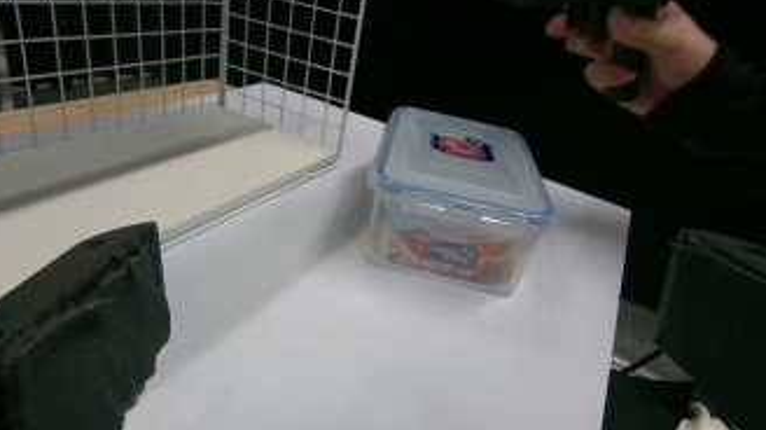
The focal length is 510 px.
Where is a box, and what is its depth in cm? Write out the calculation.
Location: (458, 195)
Edge pixels: (369, 178), (547, 223)
Apparent size = sqrt((547 - 369)^2 + (223 - 178)^2) = 184 px
Real size ≈ 11.8 cm
Depth = focal length * real size / apparent size = 510 * 11.8 / 184 = 32.7 cm
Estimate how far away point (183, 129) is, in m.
0.47
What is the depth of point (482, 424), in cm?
25.2
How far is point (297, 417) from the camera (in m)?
0.24
